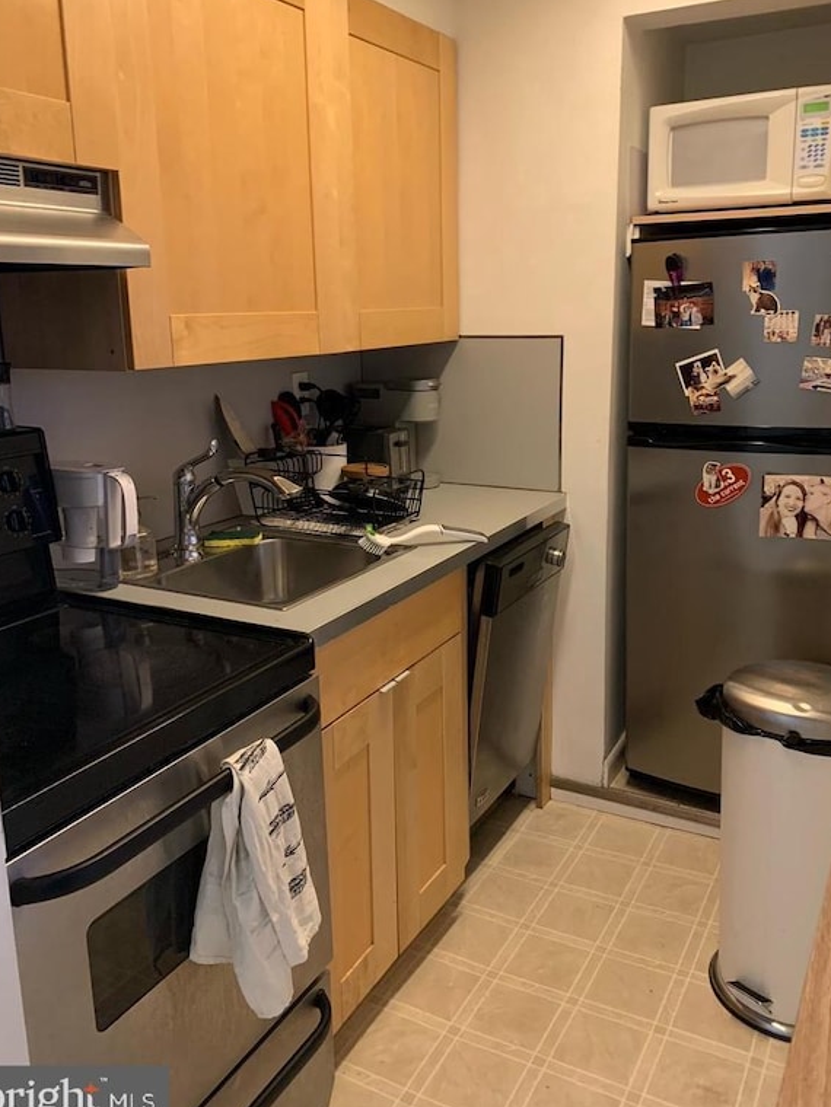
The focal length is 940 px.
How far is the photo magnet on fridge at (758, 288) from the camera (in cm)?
228.5
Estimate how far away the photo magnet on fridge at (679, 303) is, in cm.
237.9
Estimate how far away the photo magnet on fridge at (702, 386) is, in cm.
238.1
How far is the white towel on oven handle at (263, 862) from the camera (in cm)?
130.3
